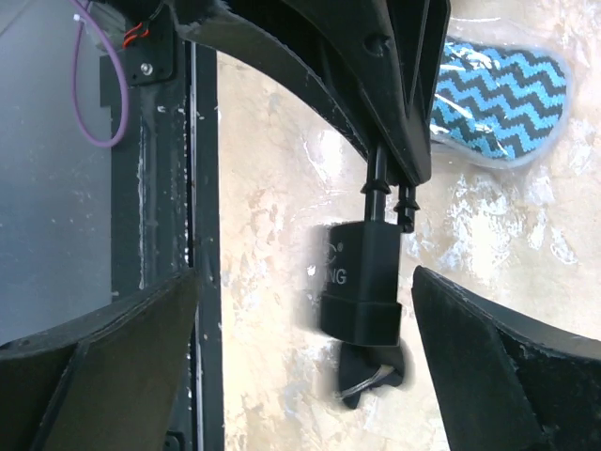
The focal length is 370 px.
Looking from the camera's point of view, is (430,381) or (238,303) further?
(238,303)

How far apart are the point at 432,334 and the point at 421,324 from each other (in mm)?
13

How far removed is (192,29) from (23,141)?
1.796 feet

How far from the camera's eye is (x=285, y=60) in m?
0.126

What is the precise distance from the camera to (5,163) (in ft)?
1.710

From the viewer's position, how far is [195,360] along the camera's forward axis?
0.422 metres

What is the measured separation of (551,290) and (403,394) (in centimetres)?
15.8

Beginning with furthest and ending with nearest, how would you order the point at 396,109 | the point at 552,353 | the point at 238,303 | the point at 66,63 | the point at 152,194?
1. the point at 66,63
2. the point at 152,194
3. the point at 238,303
4. the point at 396,109
5. the point at 552,353

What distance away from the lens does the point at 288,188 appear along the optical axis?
0.385m

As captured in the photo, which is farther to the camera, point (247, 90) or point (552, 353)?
point (247, 90)

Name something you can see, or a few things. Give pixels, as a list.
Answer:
- key (371, 362)

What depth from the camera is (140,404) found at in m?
0.097

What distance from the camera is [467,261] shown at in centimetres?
32.6

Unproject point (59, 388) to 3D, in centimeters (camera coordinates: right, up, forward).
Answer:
(-4.5, -2.9, 6.6)

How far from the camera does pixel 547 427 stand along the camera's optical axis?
0.218 ft

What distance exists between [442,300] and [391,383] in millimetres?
264

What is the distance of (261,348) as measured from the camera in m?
0.392

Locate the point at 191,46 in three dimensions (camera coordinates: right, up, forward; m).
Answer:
(-0.138, 0.218, 0.433)
